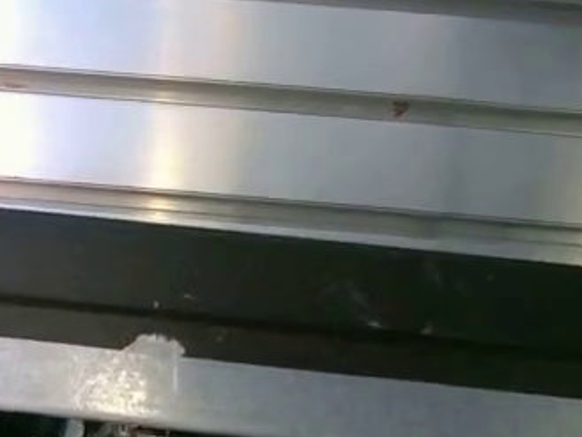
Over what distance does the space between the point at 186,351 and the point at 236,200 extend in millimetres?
184

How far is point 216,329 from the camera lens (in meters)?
0.064

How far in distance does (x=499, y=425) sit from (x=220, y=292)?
0.093ft

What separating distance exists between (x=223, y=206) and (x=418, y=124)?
74mm

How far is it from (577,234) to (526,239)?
1.8 centimetres

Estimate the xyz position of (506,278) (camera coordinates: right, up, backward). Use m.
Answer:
(0.020, -0.005, -0.063)

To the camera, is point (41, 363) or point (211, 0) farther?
point (211, 0)

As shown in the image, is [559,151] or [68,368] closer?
[68,368]

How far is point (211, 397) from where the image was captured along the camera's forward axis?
2.51 inches

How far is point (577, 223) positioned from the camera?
0.239 metres

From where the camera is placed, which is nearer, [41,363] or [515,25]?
[41,363]

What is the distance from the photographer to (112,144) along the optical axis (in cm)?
25.1

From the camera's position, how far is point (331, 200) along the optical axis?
0.806 ft

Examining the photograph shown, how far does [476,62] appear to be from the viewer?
251 millimetres

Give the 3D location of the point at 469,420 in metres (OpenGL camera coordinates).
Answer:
(0.016, -0.018, -0.062)

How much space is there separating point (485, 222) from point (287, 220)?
0.069 m

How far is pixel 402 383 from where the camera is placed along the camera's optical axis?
63 mm

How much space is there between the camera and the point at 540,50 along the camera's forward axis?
25.0 cm

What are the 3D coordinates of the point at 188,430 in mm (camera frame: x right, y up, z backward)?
(-9, -20, -64)

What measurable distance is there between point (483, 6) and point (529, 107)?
40 mm

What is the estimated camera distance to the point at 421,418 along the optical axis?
0.205 feet
